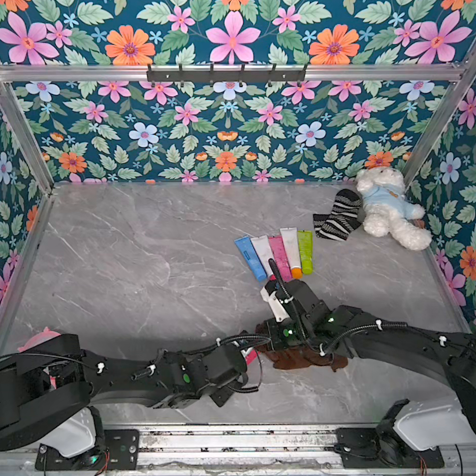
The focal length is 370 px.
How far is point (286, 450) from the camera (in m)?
0.760
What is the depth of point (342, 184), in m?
1.261
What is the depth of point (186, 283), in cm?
99.7
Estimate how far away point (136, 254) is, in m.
1.058
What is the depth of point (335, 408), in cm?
80.3
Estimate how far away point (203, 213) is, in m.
1.145
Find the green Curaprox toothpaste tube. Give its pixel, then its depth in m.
(306, 237), 1.080 m
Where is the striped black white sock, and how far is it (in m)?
(347, 213), 1.119 m
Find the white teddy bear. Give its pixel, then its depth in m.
(388, 212), 1.044 m
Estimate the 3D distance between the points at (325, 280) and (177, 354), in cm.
50.4
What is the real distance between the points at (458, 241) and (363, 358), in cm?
61.9
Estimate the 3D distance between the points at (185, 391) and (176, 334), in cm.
32.0
